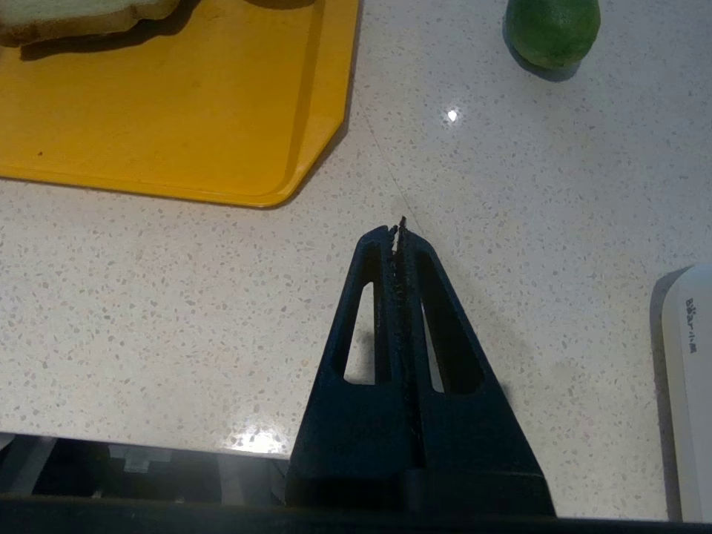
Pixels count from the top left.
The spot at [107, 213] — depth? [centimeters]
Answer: 31.4
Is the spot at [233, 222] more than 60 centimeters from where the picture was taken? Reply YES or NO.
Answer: NO.
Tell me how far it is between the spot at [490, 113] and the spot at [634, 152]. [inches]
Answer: 4.5
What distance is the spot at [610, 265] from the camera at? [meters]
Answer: 0.332
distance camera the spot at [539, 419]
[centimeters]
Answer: 30.1
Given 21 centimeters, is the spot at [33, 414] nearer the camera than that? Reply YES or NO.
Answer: NO.
